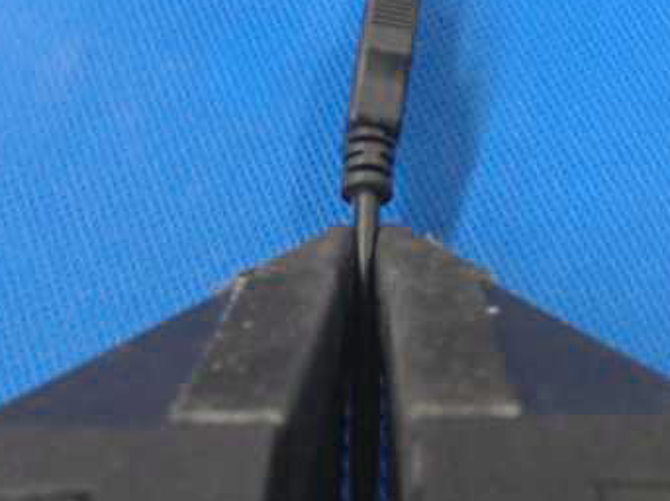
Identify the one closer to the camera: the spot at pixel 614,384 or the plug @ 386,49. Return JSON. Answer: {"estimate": "spot at pixel 614,384"}
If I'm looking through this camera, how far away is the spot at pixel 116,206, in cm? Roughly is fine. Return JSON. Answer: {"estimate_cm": 18}
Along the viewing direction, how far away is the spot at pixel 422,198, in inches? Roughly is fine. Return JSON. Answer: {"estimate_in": 7}
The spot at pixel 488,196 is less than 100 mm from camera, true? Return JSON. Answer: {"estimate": false}
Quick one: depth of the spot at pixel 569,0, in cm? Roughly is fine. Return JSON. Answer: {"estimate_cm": 20}
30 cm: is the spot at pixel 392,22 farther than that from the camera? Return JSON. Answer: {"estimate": false}
